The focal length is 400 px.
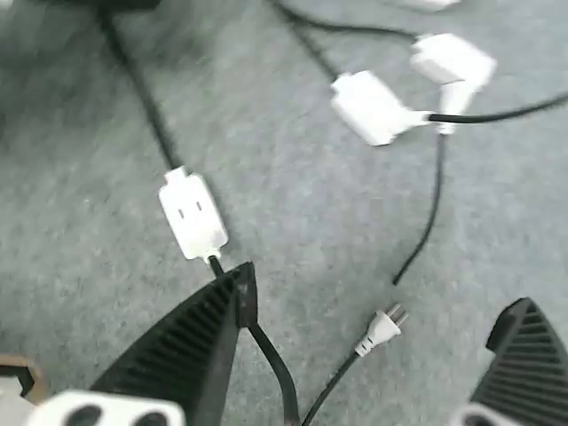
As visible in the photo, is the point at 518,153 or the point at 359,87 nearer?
the point at 359,87

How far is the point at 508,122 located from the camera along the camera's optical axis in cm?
37.8

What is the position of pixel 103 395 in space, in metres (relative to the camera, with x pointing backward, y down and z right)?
(-0.075, 0.035, -0.033)

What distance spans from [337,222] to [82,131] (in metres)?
0.20

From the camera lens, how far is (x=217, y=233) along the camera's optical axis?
0.28 m

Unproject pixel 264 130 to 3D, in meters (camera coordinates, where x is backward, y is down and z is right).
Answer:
(-0.300, -0.058, -0.012)

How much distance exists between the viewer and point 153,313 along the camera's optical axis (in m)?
0.28

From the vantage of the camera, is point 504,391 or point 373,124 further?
point 373,124

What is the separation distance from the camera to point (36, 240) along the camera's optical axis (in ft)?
0.83

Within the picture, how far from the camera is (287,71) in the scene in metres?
0.30

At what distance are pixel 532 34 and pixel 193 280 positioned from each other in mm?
375

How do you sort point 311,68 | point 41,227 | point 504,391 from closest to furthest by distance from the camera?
point 504,391 → point 41,227 → point 311,68

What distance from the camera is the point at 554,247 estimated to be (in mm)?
419

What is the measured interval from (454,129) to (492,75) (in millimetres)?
61

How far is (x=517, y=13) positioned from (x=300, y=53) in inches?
8.53

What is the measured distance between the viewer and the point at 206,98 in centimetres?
28.0

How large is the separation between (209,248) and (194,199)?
38mm

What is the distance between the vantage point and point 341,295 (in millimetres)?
334

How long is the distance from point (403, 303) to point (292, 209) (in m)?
0.14

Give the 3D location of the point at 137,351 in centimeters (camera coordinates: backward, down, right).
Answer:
(-8.9, 3.1, -3.2)

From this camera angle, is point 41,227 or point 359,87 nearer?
point 41,227

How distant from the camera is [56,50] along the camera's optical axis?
0.24 metres

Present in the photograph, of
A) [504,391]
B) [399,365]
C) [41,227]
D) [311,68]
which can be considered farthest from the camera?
[399,365]
